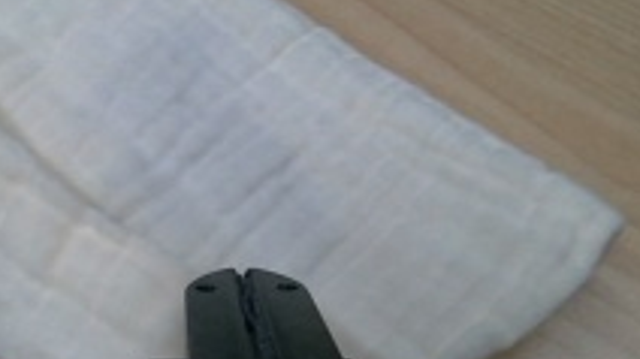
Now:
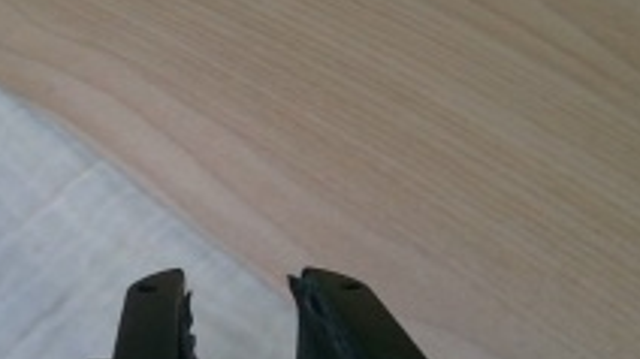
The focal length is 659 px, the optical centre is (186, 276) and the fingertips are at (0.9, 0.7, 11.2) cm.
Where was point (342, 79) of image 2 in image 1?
out of view
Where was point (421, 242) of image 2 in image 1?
out of view
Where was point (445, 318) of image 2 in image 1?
out of view
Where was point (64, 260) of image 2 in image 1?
[289, 120]
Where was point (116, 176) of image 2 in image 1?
[337, 41]
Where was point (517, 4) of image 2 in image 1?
out of view
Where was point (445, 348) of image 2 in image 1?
out of view
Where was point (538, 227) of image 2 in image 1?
out of view
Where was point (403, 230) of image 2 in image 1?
out of view
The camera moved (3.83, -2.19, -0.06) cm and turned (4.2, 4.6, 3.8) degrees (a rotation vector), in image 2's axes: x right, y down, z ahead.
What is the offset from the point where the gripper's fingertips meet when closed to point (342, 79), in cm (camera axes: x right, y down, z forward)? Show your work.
Match in image 1: out of view, so can't triangulate
Depth: about 18.2 cm
Right of the camera = (x - centre x) * depth / focal length = (342 - 186) * 18.2 / 659 = 4.3 cm
Down from the camera = (y - centre y) * depth / focal length = (79 - 276) * 18.2 / 659 = -5.4 cm
From the fingertips = (right, down, depth) - fingertips = (4.3, -5.4, 18.2) - (0.9, 0.7, 11.2) = (3.4, -6.1, 7.0) cm
Between the fingers? no
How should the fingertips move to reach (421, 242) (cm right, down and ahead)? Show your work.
Match in image 1: out of view, so can't triangulate
Depth: about 15.5 cm
Right of the camera = (x - centre x) * depth / focal length = (421 - 186) * 15.5 / 659 = 5.5 cm
Down from the camera = (y - centre y) * depth / focal length = (242 - 276) * 15.5 / 659 = -0.8 cm
From the fingertips = (right, down, depth) - fingertips = (5.5, -0.8, 15.5) - (0.9, 0.7, 11.2) = (4.6, -1.5, 4.3) cm
Between the fingers? no
